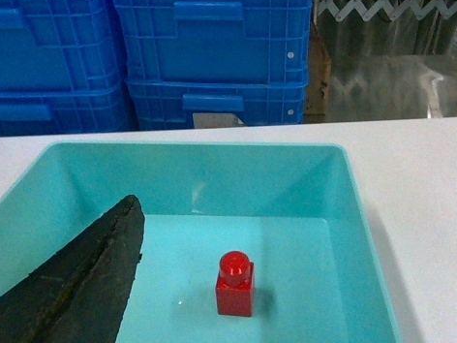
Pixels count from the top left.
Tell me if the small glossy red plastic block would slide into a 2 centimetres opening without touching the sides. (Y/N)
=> N
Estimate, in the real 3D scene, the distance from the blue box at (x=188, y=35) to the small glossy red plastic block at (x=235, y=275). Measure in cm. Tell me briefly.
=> Around 40.2 centimetres.
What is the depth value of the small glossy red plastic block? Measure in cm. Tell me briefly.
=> Somewhere near 32.4 centimetres.
